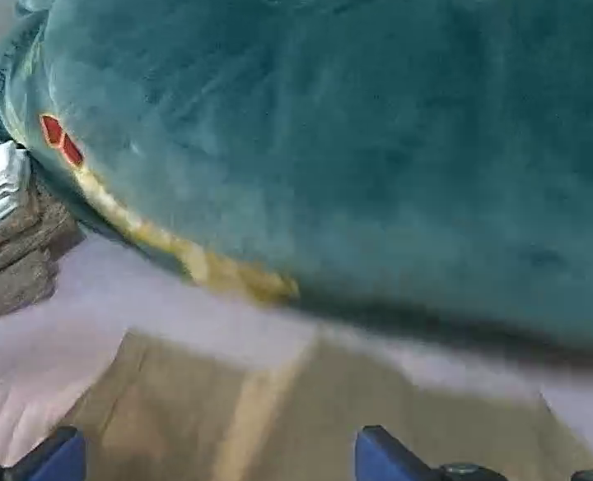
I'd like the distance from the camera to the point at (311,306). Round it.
16 in
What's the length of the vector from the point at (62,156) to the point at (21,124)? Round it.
3 in
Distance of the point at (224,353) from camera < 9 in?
No
